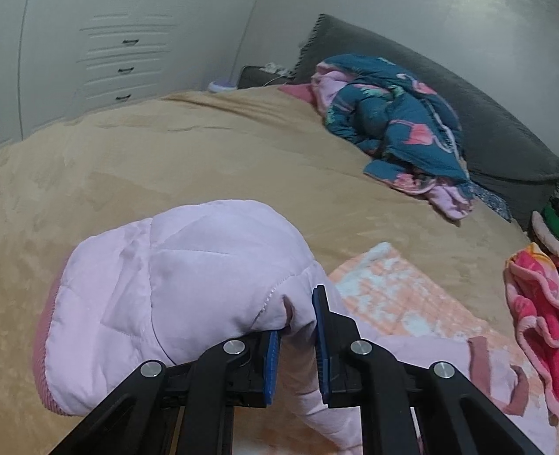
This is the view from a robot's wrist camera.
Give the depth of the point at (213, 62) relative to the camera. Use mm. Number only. 2045
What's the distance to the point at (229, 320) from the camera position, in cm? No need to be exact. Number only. 9
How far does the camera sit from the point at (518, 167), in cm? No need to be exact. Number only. 127
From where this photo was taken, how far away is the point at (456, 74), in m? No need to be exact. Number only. 1.39
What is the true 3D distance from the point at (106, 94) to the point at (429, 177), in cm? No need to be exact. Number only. 195
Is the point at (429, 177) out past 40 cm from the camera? Yes.
